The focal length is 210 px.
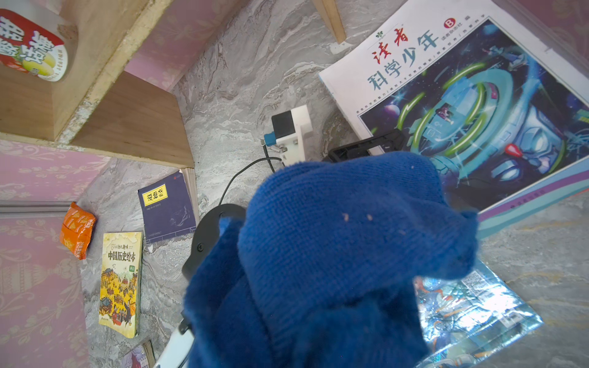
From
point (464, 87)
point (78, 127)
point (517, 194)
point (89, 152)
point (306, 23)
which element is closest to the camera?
point (517, 194)

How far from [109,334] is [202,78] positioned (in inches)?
26.13

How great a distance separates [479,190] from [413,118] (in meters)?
0.106

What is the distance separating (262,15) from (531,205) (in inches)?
20.02

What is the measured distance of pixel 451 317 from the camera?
0.242m

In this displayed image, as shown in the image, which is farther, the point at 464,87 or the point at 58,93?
the point at 58,93

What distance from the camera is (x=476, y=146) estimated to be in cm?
23.2

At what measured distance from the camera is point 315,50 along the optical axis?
0.362 m

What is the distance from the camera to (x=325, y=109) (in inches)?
13.44

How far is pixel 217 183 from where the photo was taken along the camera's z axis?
43.0 centimetres

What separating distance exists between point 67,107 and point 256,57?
0.998 ft

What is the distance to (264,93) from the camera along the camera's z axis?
0.402 m

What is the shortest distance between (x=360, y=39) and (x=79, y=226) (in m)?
0.878

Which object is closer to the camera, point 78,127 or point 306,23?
point 78,127

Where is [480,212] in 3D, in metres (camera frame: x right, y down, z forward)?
(0.207, 0.033, 0.228)

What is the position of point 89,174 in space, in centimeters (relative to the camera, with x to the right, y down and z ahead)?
(-65.6, -2.1, 66.1)

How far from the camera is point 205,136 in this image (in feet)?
1.522

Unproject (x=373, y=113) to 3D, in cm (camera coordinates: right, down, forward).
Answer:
(11.0, -8.8, 28.7)

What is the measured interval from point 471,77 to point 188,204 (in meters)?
0.507

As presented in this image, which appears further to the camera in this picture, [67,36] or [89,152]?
[89,152]

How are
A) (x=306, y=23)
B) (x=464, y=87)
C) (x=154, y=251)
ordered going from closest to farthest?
1. (x=464, y=87)
2. (x=306, y=23)
3. (x=154, y=251)

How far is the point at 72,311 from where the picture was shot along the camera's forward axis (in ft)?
2.097

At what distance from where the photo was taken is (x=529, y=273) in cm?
21.8
